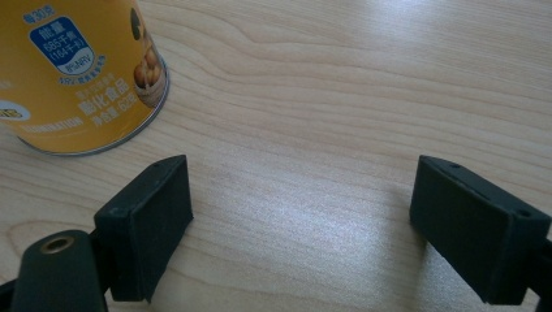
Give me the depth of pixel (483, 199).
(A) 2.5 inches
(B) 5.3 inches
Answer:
A
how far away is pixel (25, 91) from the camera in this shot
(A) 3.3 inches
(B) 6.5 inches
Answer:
A
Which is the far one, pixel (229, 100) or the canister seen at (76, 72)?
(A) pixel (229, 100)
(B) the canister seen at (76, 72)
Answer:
A
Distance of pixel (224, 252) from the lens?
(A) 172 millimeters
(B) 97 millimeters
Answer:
B
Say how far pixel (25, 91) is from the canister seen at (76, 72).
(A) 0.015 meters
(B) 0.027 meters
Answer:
A
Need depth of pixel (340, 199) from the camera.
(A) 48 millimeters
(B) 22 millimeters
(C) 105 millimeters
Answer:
C
